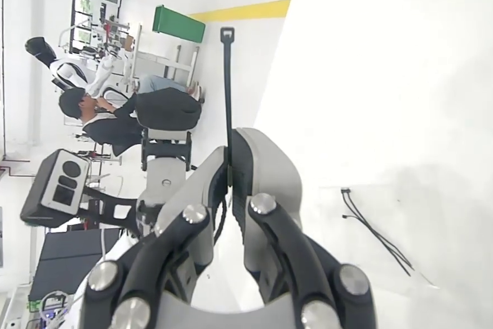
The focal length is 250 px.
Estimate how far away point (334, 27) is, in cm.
34.1
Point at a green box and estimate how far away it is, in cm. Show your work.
Position in the image: (170, 23)
Endpoints: (154, 17), (204, 30)
Size in pixels = √((204 − 154)² + (30 − 17)²) = 52 px
True size ≈ 49.8 cm
Distance = focal length × true size ÷ size in pixels = 250 × 49.8 ÷ 52 = 239.4 cm
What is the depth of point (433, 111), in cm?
23.0
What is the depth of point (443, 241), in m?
0.215
